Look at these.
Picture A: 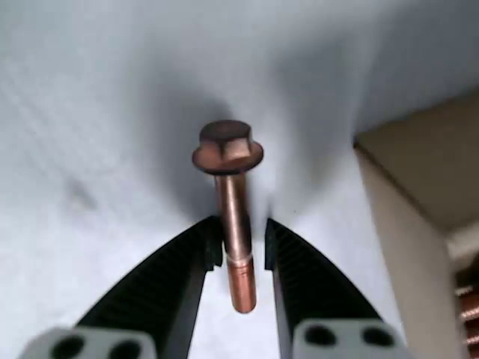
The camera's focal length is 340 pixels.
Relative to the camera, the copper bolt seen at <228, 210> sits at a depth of 13.1 centimeters.
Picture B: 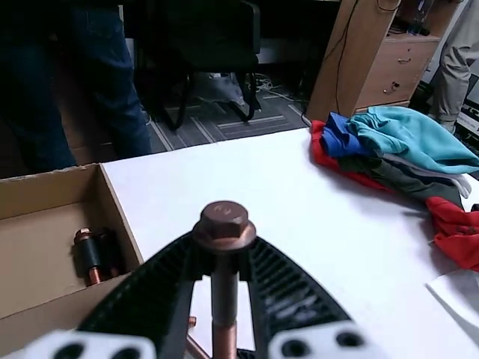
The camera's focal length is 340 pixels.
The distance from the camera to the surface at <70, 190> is 38.6 centimeters.
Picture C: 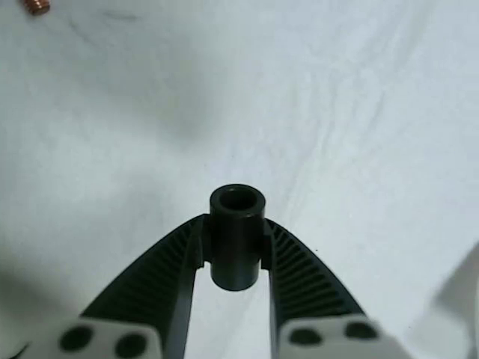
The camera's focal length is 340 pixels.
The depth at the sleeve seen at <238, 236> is 12.3 centimeters.
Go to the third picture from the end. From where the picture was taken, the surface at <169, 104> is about 12.2 centimeters away.
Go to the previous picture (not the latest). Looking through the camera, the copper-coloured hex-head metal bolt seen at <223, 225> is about 11.7 centimeters away.
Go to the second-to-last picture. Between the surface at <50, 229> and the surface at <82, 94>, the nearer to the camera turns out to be the surface at <50, 229>.
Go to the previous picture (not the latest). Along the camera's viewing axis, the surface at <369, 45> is 191.6 centimeters out.
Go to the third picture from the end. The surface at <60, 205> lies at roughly 13.6 centimeters from the camera.
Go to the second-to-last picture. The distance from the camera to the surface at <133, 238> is 31.2 centimeters.
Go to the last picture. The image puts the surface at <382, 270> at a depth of 19.9 centimeters.
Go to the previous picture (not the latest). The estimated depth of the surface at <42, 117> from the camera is 89.9 centimeters.
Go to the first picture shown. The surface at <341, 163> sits 13.9 centimeters from the camera.
